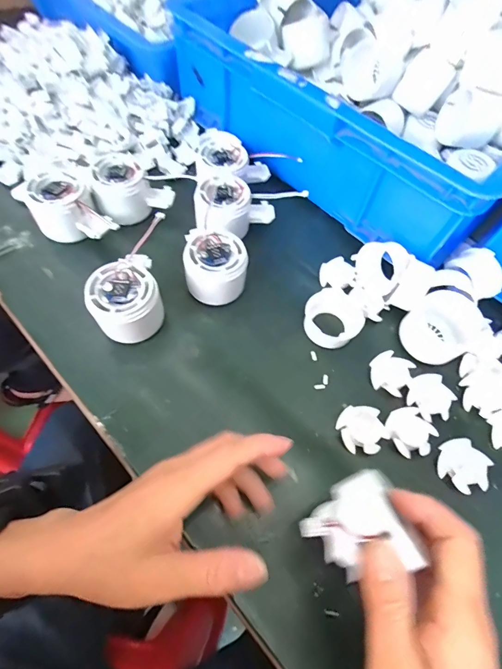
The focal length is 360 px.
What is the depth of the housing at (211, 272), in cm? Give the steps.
Endpoints: (215, 231), (215, 306)
True size: about 7.4 cm
Size in pixels = 306 - 231 = 75 px
Depth = focal length * true size / size in pixels = 360 * 7.4 / 75 = 35.5 cm
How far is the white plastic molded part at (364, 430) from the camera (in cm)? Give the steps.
Endpoints: (336, 430), (385, 430)
True size: about 4.2 cm
Size in pixels = 385 - 336 = 49 px
Depth = focal length * true size / size in pixels = 360 * 4.2 / 49 = 30.9 cm
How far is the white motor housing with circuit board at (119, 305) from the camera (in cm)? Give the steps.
Endpoints: (111, 262), (140, 343)
True size: about 7.7 cm
Size in pixels = sqrt((140 - 111)^2 + (343 - 262)^2) = 86 px
Depth = focal length * true size / size in pixels = 360 * 7.7 / 86 = 32.2 cm
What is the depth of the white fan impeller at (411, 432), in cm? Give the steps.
Endpoints: (390, 412), (429, 454)
True size: about 4.8 cm
Size in pixels = sqrt((429 - 390)^2 + (454 - 412)^2) = 57 px
Depth = focal length * true size / size in pixels = 360 * 4.8 / 57 = 30.3 cm
